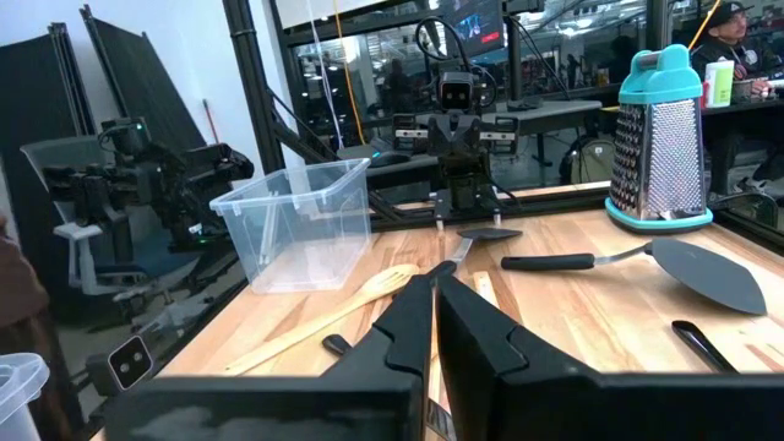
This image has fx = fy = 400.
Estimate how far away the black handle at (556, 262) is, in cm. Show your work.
Actual size ≈ 11.6 cm
Endpoints: (501, 265), (593, 261)
Size in the image = √((593 − 501)² + (265 − 261)²) = 92 px
Distance = focal length × actual size ÷ size in the image = 400 × 11.6 ÷ 92 = 50.4 cm
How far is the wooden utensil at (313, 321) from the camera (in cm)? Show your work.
Actual size ≈ 28.8 cm
Endpoints: (224, 370), (416, 266)
Size in the image = √((416 − 224)² + (370 − 266)²) = 218 px
Distance = focal length × actual size ÷ size in the image = 400 × 28.8 ÷ 218 = 52.8 cm
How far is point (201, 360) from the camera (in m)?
0.452
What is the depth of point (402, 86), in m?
3.865
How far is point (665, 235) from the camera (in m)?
0.579
